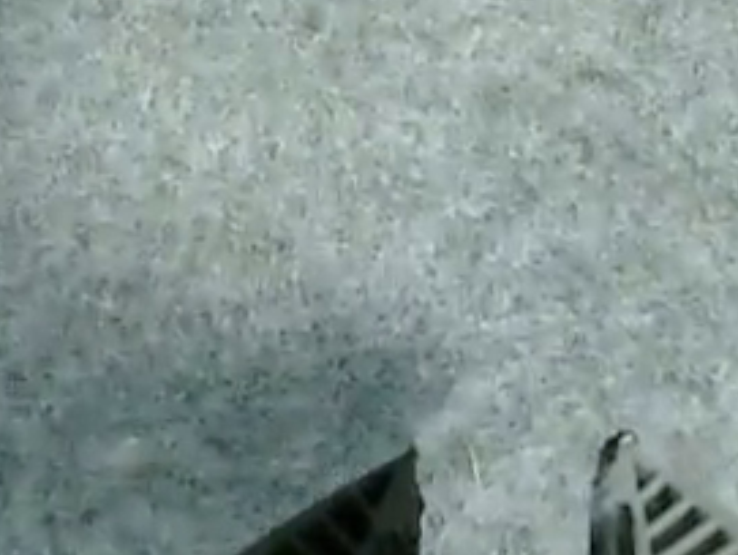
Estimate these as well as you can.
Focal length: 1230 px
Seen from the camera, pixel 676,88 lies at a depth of 15 cm.
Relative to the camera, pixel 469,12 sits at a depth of 16 cm.
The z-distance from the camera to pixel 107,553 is 18 cm.
